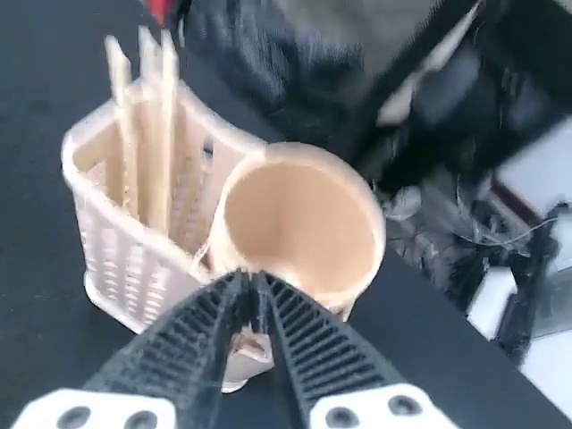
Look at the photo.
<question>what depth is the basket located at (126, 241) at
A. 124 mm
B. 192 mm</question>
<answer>B</answer>
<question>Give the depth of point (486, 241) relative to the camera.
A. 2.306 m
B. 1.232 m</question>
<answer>B</answer>
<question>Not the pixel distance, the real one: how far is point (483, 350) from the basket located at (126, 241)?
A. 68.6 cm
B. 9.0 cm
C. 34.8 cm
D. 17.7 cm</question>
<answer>C</answer>
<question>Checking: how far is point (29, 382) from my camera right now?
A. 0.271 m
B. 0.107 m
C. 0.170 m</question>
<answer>A</answer>
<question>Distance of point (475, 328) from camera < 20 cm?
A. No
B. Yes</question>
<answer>A</answer>
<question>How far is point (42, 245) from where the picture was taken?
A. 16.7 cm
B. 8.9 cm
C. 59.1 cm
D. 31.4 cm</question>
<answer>D</answer>
